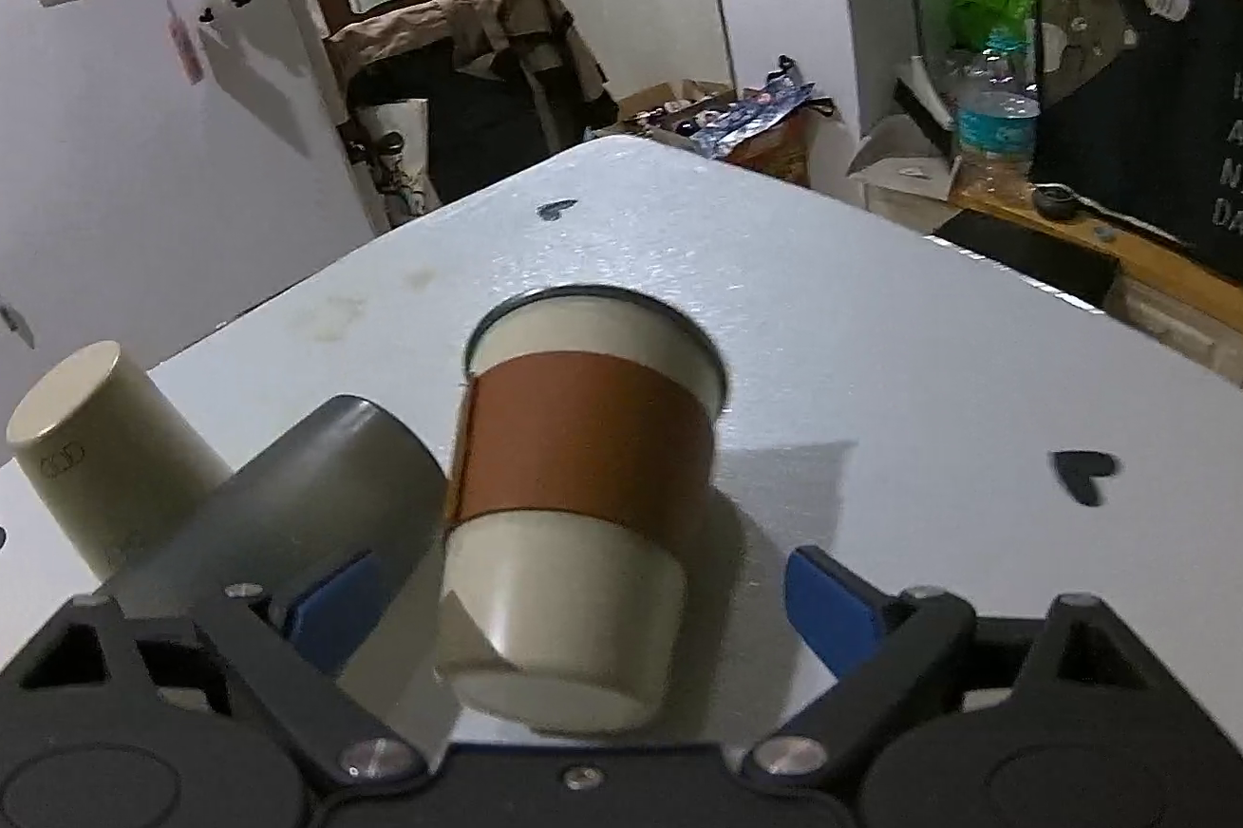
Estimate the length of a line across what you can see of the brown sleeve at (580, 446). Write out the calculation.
Actual size ≈ 6.4 cm
Edges: (460, 434), (711, 460)
Apparent size = √((711 - 460)² + (460 - 434)²) = 252 px
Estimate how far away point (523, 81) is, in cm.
111.8
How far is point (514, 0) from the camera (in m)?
1.064
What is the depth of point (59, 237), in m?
0.782
